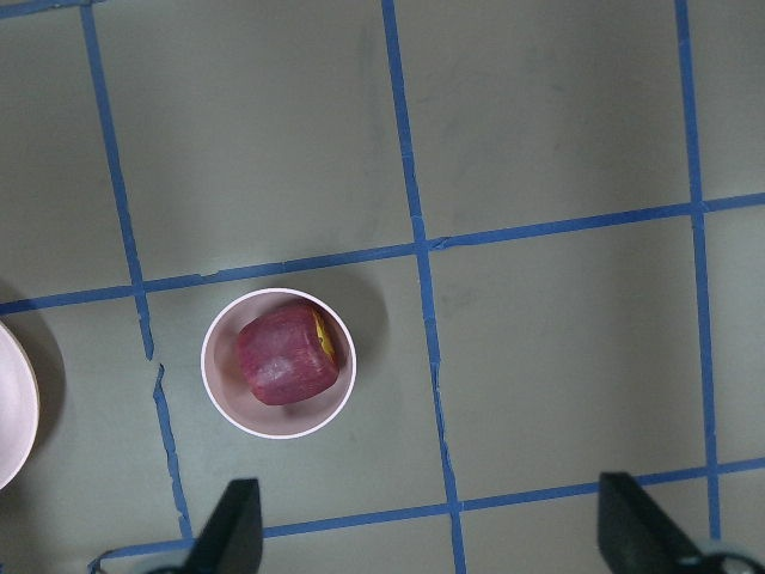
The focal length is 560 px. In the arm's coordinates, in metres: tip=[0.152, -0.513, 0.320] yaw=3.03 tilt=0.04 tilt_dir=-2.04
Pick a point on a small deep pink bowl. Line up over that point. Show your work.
Small deep pink bowl: at (299, 419)
Spot straight below the gripper: (397, 330)
Offset right in the image ≈ -0.081 m
Offset up in the image ≈ -0.063 m
Image right, in the arm's axes = (cos(yaw), sin(yaw)) = (cos(3.03), sin(3.03)) = (-0.994, 0.111)
Image up, in the arm's axes = (-sin(yaw), cos(yaw)) = (-0.111, -0.994)
Move = offset right × image right + offset up × image up = -0.081 × (-0.994, 0.111) + (-0.063) × (-0.111, -0.994) = (0.088, 0.054) m
New position = tip + move = (0.152, -0.513) + (0.088, 0.054) = (0.240, -0.459) m
Distance to move = √(0.088² + 0.054²) = 0.103 m
Lined up before moving (within 0.02 m)? 0.103 ≥ 0.02, so no
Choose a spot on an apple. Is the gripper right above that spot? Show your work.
Apple: at (285, 352)
Spot straight below the gripper: (397, 330)
Offset right in the image ≈ -0.085 m
Offset up in the image ≈ -0.004 m
Image right, in the arm's axes = (cos(yaw), sin(yaw)) = (cos(3.03), sin(3.03)) = (-0.994, 0.111)
Image up, in the arm's axes = (-sin(yaw), cos(yaw)) = (-0.111, -0.994)
Move = offset right × image right + offset up × image up = -0.085 × (-0.994, 0.111) + (-0.004) × (-0.111, -0.994) = (0.085, -0.005) m
New position = tip + move = (0.152, -0.513) + (0.085, -0.005) = (0.237, -0.518) m
Distance to move = √(0.085² + (-0.005)²) = 0.085 m
Lined up (within 0.02 m)? 0.085 ≥ 0.02, so no
